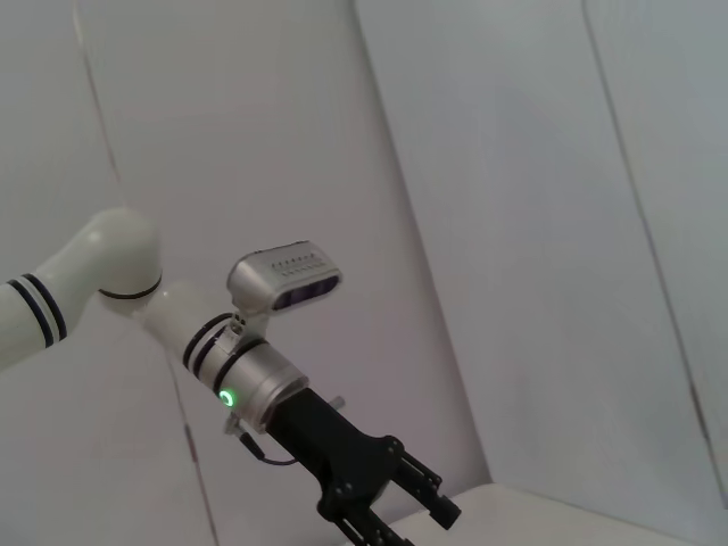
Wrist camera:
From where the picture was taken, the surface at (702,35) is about fifty centimetres away.
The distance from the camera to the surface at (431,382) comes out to ninety-six centimetres.
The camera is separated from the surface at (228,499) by eighty-four centimetres.
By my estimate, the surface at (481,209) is eighty centimetres from the camera.
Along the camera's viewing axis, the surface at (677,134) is fifty-four centimetres out.
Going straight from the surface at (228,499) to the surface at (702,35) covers sixty-nine centimetres.
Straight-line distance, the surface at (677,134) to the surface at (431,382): fifty-two centimetres.
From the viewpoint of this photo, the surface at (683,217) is fifty-five centimetres away.
